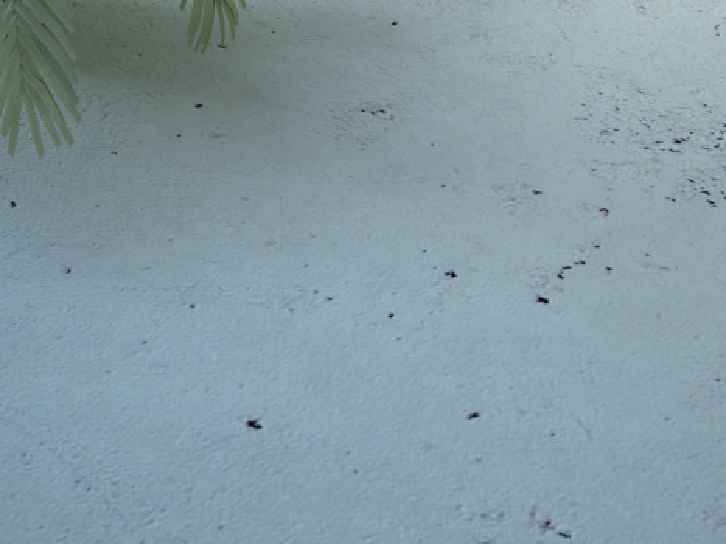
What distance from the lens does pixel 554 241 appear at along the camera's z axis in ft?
5.67

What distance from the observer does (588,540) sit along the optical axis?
1343mm

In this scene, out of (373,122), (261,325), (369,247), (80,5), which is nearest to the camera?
(261,325)

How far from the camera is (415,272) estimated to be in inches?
66.3

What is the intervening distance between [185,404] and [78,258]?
0.31 metres

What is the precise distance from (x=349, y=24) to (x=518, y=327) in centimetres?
80

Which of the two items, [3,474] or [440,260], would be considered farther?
[440,260]

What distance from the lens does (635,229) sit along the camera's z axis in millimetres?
1747

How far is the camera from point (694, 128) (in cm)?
194

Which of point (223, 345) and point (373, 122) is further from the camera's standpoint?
point (373, 122)

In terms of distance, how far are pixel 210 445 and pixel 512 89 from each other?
83cm

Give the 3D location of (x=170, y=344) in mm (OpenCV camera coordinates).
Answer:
(-216, 80, 1585)

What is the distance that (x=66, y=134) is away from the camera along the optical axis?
166cm

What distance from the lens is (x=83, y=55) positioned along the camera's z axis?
7.00ft

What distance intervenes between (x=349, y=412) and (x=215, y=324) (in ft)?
0.71

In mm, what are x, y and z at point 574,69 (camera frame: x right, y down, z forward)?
(324, -310, 2083)

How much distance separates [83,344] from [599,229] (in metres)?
0.65

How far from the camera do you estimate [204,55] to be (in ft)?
6.99

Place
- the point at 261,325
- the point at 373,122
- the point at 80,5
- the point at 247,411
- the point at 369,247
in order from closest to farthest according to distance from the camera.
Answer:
the point at 247,411, the point at 261,325, the point at 369,247, the point at 373,122, the point at 80,5

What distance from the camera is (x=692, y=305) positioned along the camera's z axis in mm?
1623

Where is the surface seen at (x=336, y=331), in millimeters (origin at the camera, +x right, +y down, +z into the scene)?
(-30, 68, 1597)

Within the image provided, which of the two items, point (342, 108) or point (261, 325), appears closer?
point (261, 325)

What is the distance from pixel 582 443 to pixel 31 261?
711 millimetres
